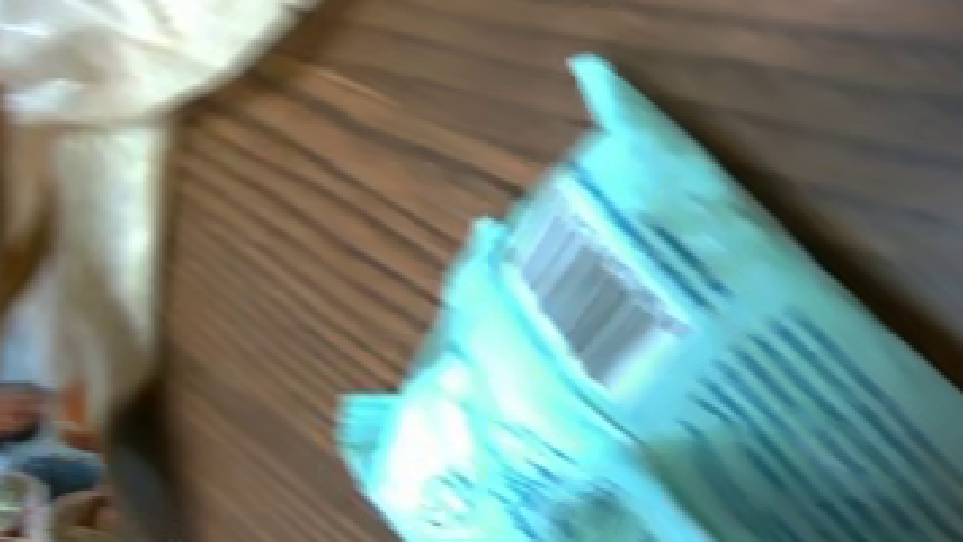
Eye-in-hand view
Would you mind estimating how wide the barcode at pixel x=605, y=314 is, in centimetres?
1.2 cm

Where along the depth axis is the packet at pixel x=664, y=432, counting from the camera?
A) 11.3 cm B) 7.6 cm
A

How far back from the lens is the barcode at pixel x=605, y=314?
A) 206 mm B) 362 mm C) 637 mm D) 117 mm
D

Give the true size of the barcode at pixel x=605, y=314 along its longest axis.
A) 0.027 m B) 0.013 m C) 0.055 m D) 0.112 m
A

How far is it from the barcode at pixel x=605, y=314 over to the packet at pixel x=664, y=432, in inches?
0.7 in

